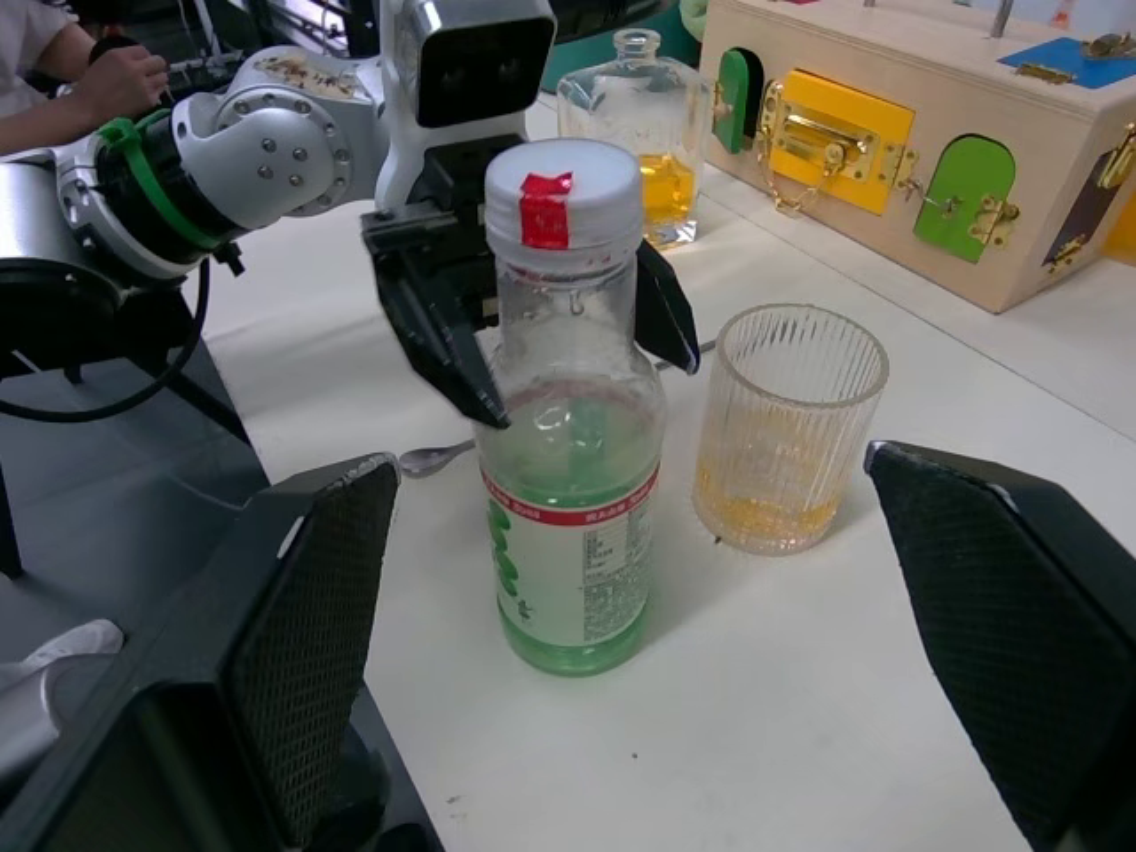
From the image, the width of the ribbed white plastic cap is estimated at 37 mm.
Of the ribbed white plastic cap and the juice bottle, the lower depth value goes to the ribbed white plastic cap.
